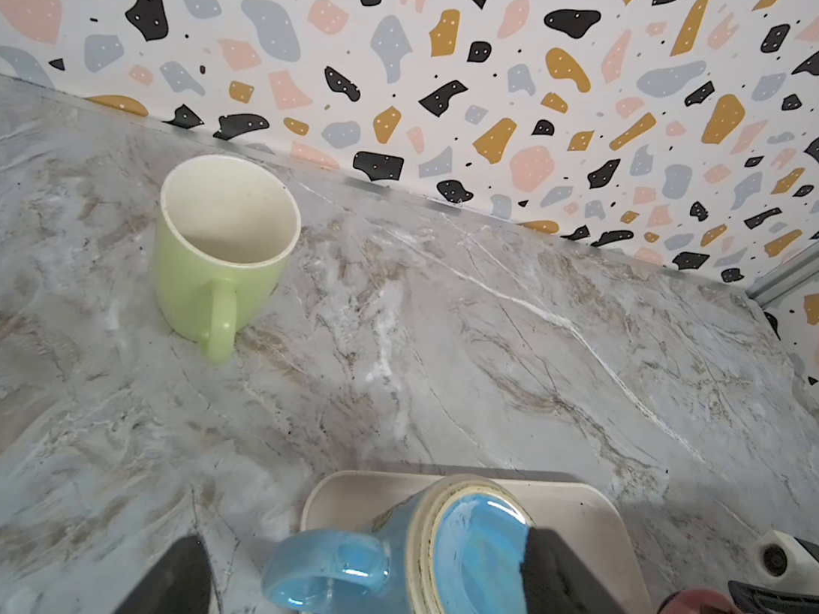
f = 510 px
- After a horizontal flip of the picture, would the blue mug sit further to the left or right than the pale green cup?
A) left
B) right
- A) left
- If the camera may only move in a straight line, which of the blue mug or the pale green cup is the longer trip to bump?
A) the pale green cup
B) the blue mug
- A) the pale green cup
- If something moved straight from the lens to each object at the same pace, which trip, to the blue mug or the pale green cup, would be quicker?
A) the blue mug
B) the pale green cup
- A) the blue mug
- If the photo is trimmed a little at a time from the top, which of the pale green cup or the blue mug gets cut off first?
A) the pale green cup
B) the blue mug
- A) the pale green cup
- Of the two upright gridlines in a rule-of-thirds overlay, which one, right or left, is more distant from the pale green cup?
A) left
B) right
- B) right
